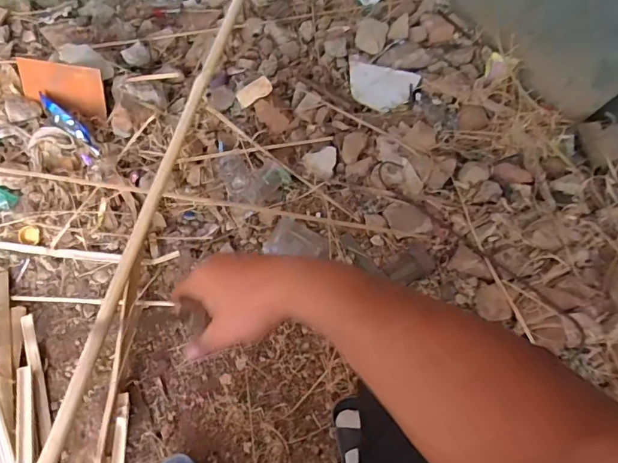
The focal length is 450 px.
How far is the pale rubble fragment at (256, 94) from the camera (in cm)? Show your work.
Opposite edges: (238, 101), (270, 82)
Physical span ≈ 8.1 cm
Apparent span = sqrt((270 - 238)^2 + (101 - 82)^2) = 37 px
Depth = focal length * physical span / apparent span = 450 * 8.1 / 37 = 98.5 cm
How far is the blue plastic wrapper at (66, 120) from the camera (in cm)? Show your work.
Opposite edges: (40, 102), (99, 147)
Physical span ≈ 15.4 cm
Apparent span = sqrt((99 - 40)^2 + (147 - 102)^2) = 74 px
Depth = focal length * physical span / apparent span = 450 * 15.4 / 74 = 93.6 cm
